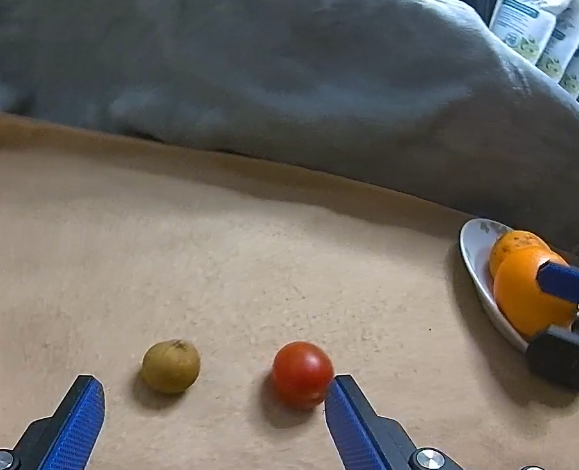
Question: Which is closer: the surface at (512,206), the surface at (526,432)? Reply in plain English.
Answer: Looking at the surface at (512,206) and the surface at (526,432), what sits nearer the lens is the surface at (526,432).

Question: what is distance of the surface at (237,231) to the camera
Use centimeters. Reply in plain English.
Answer: The surface at (237,231) appears at a camera distance of 25.9 centimeters.

Question: How much more distant than the surface at (307,288) is the surface at (394,261) (centimeters)? Reply in plain English.
Answer: Along the viewing axis, the surface at (394,261) lies beyond the surface at (307,288) by 5.3 centimeters.

Question: If I'm looking through this camera, how far away is the surface at (503,177) (centimeters)? Reply in plain English.
Answer: Relative to the camera, the surface at (503,177) sits at a depth of 35.5 centimeters.

